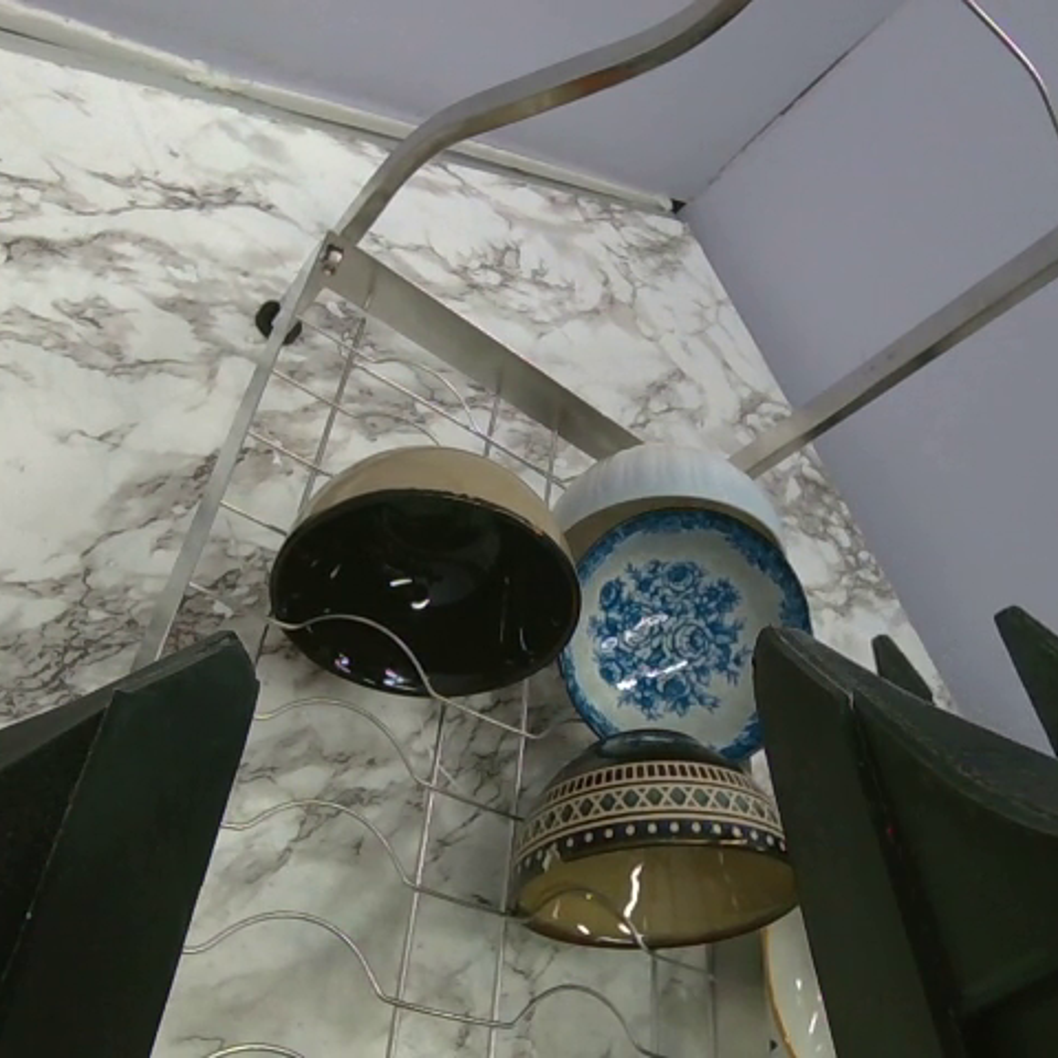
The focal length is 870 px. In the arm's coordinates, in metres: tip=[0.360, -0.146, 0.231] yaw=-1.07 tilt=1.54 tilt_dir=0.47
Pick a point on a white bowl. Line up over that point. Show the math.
White bowl: pixel (640, 479)
Where the gripper would land: (104, 910)
Error right in the image ≈ 0.134 m
Error up in the image ≈ 0.173 m
Image right, in the arm's axes = (cos(yaw), sin(yaw)) = (cos(-1.07), sin(-1.07)) = (0.480, -0.877)
Image up, in the arm's axes = (-sin(yaw), cos(yaw)) = (0.877, 0.480)
Move = error right × image right + error up × image up = 0.134 × (0.480, -0.877) + 0.173 × (0.877, 0.480) = (0.216, -0.034) m
New position = tip + move = (0.360, -0.146) + (0.216, -0.034) = (0.576, -0.180) m
Distance to move = √(0.216² + (-0.034)²) = 0.219 m
Lined up already (within 0.02 m)? 0.219 ≥ 0.02, so no
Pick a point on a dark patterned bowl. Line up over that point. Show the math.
Dark patterned bowl: pixel (651, 836)
Where the gripper would land: (104, 910)
Error right in the image ≈ 0.138 m
Error up in the image ≈ 0.024 m
Image right, in the arm's axes = (cos(yaw), sin(yaw)) = (cos(-1.07), sin(-1.07)) = (0.480, -0.877)
Image up, in the arm's axes = (-sin(yaw), cos(yaw)) = (0.877, 0.480)
Move = error right × image right + error up × image up = 0.138 × (0.480, -0.877) + 0.024 × (0.877, 0.480) = (0.087, -0.110) m
New position = tip + move = (0.360, -0.146) + (0.087, -0.110) = (0.447, -0.256) m
Distance to move = √(0.087² + (-0.110)²) = 0.140 m
Lined up already (within 0.02 m)? 0.140 ≥ 0.02, so no
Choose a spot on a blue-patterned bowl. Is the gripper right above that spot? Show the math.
Blue-patterned bowl: pixel (679, 585)
Where the gripper would land: (104, 910)
Error right in the image ≈ 0.199 m
Error up in the image ≈ 0.165 m
Image right, in the arm's axes = (cos(yaw), sin(yaw)) = (cos(-1.07), sin(-1.07)) = (0.480, -0.877)
Image up, in the arm's axes = (-sin(yaw), cos(yaw)) = (0.877, 0.480)
Move = error right × image right + error up × image up = 0.199 × (0.480, -0.877) + 0.165 × (0.877, 0.480) = (0.240, -0.095) m
New position = tip + move = (0.360, -0.146) + (0.240, -0.095) = (0.600, -0.241) m
Distance to move = √(0.240² + (-0.095)²) = 0.258 m
Lined up (within 0.02 m)? 0.258 ≥ 0.02, so no
